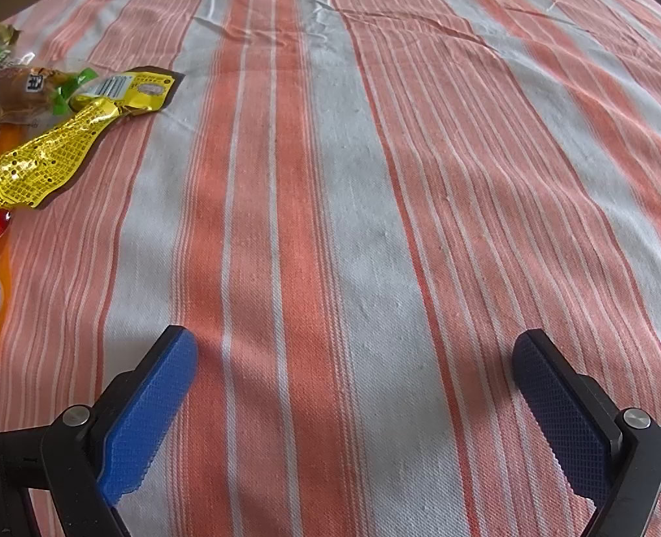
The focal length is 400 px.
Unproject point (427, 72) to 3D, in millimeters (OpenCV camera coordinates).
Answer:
(51, -102, 187)

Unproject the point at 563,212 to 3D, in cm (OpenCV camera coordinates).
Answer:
(9.2, -2.0, 13.8)

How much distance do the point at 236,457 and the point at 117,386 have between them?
0.041m

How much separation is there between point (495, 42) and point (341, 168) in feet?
0.482

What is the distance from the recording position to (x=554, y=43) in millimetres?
205

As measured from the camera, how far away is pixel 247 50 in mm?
207

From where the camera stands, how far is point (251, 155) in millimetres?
161

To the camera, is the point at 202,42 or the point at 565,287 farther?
the point at 202,42

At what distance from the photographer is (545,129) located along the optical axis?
0.162 meters

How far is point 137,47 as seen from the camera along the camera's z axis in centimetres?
22.5

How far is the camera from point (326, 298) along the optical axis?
12.7 cm

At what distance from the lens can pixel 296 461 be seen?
10.3cm

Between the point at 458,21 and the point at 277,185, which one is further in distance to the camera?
the point at 458,21

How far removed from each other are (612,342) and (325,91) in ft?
0.543

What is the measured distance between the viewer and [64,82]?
164 mm

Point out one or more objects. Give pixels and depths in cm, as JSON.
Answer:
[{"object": "gold pack", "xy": [43, 158], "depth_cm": 13.0}]

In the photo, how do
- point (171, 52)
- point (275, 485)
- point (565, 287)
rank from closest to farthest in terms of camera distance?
point (275, 485), point (565, 287), point (171, 52)

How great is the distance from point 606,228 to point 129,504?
7.69 inches
